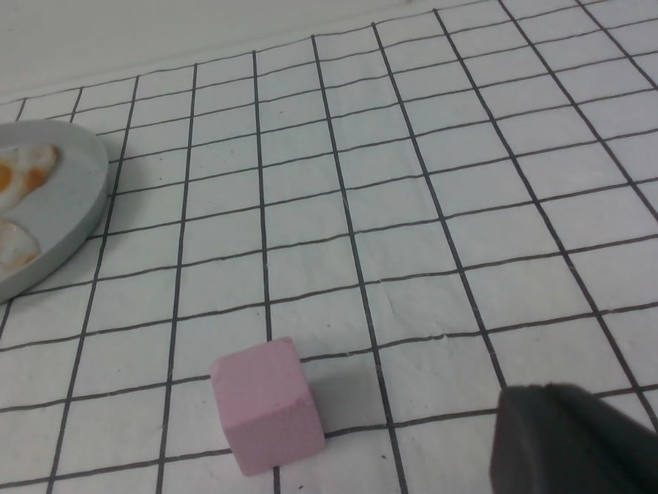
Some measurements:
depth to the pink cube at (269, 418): 24.3 centimeters
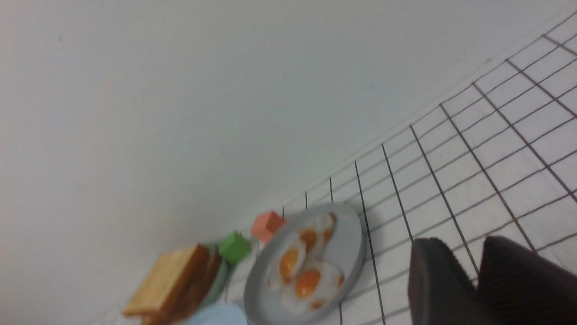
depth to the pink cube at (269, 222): 60.0 centimeters
